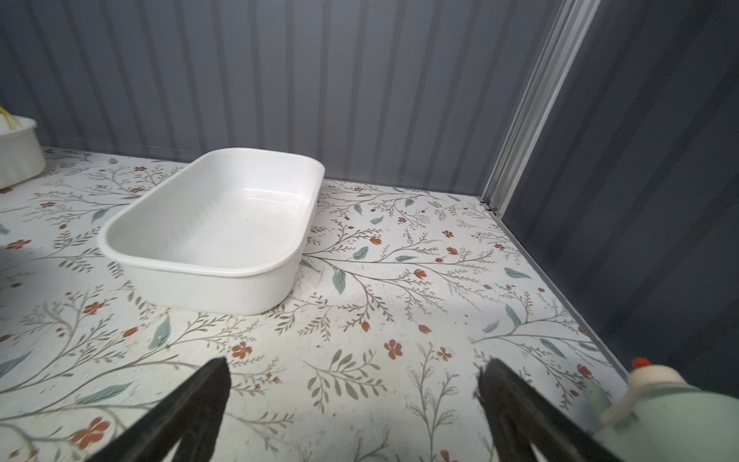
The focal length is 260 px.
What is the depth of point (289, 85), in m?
0.451
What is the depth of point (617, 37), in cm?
33.2
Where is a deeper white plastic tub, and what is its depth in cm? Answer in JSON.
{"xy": [206, 244], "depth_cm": 30.3}
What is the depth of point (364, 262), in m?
0.316
